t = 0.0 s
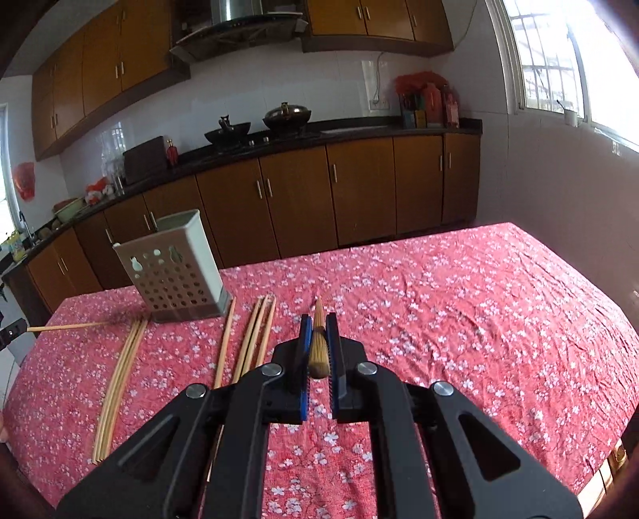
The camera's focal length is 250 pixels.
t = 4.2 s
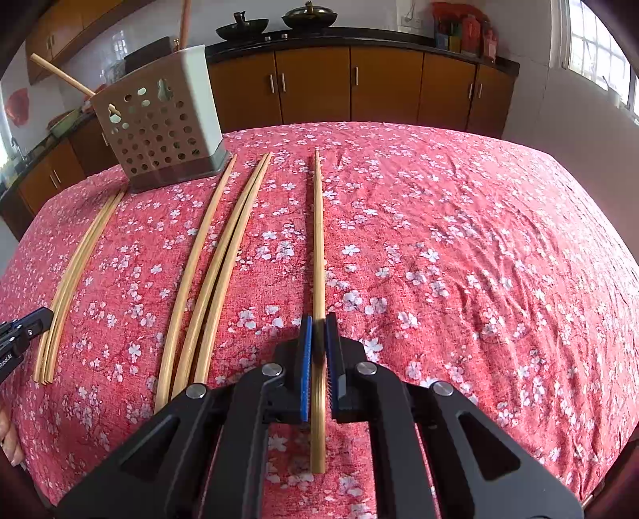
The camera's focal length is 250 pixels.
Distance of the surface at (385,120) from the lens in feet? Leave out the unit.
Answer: 3.9
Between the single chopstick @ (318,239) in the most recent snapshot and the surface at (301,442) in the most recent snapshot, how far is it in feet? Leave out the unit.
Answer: 0.4
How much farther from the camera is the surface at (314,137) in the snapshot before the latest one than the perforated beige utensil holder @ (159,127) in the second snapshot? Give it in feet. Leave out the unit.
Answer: 3.7
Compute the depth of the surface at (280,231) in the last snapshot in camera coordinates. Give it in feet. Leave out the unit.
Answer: 0.6
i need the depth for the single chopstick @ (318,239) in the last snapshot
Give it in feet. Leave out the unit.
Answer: 0.5
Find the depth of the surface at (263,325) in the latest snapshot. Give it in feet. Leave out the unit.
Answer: 0.4
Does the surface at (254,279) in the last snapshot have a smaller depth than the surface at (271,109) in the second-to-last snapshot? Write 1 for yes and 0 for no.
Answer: 1
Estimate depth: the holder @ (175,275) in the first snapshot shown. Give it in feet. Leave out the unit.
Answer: 0.9
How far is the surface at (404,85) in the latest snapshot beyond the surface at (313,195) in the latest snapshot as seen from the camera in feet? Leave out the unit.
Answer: 2.7
